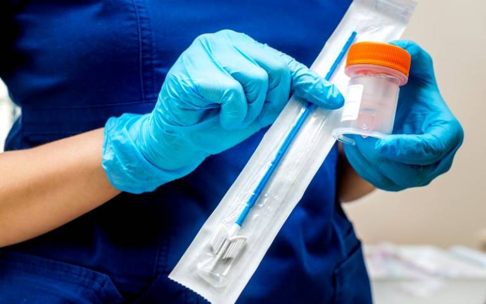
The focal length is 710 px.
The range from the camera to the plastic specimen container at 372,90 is 20.3 inches.
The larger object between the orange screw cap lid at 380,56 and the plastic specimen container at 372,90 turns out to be the plastic specimen container.
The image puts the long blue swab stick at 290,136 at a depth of 21.7 inches.
